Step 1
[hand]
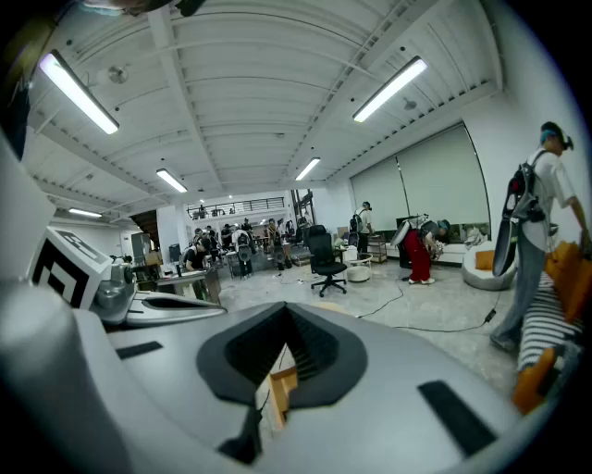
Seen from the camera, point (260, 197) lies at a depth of 16 feet.
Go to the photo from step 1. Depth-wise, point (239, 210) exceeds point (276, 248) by 2 feet.
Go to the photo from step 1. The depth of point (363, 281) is 7 feet.
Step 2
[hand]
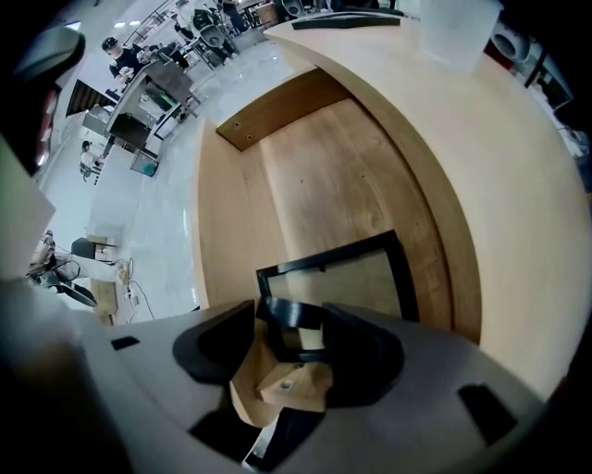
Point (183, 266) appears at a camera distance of 2 feet.
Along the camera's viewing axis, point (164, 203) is 3 feet out.
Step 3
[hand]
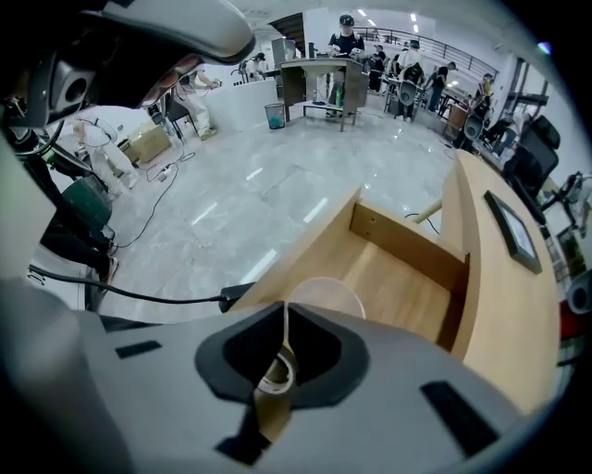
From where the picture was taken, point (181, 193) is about 3 feet away.
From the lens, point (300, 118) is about 5 feet away.
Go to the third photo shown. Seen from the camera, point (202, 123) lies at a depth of 5 feet.
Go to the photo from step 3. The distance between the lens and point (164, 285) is 2 feet.
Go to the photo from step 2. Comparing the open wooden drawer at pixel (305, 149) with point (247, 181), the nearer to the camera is the open wooden drawer at pixel (305, 149).
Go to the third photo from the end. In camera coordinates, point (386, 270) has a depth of 8 feet.
